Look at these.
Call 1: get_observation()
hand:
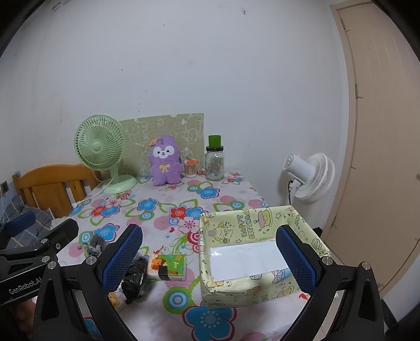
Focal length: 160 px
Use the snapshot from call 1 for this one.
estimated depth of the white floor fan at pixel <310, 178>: 28 inches
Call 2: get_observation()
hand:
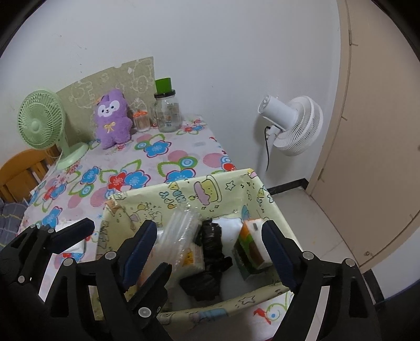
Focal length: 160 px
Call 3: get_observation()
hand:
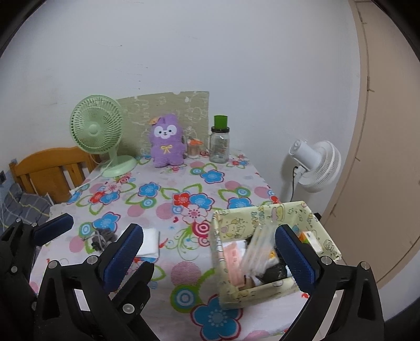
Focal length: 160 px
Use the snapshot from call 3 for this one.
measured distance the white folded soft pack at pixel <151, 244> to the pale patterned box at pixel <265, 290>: 9 inches
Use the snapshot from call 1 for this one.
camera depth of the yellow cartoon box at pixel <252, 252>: 12 inches
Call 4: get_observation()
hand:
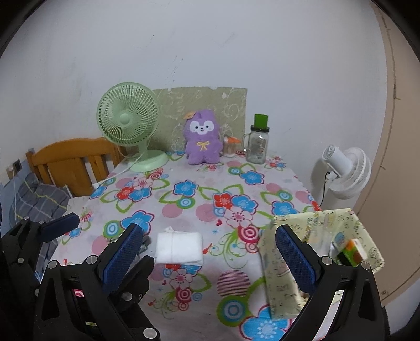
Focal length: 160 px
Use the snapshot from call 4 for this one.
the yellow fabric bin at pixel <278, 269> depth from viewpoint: 7 inches
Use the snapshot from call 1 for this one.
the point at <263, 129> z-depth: 31 inches
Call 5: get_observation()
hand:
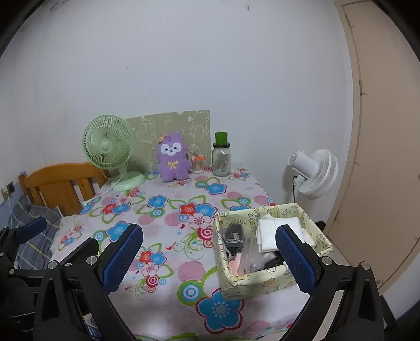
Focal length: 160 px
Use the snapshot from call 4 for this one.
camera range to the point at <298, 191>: 18 inches
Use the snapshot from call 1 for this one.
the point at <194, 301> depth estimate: 9 inches
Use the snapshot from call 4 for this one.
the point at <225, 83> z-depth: 23 inches
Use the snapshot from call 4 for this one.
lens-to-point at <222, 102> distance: 24 inches
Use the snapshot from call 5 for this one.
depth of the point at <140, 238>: 4 inches
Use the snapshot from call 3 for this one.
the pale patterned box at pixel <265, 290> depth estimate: 6 inches
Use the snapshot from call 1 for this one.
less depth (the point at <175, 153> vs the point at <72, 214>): The point at <72, 214>
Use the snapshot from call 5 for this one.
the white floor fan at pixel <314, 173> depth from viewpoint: 28 inches
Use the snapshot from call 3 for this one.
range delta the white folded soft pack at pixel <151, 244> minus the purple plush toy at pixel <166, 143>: -12 inches
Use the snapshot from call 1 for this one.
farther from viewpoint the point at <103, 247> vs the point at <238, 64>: The point at <238, 64>
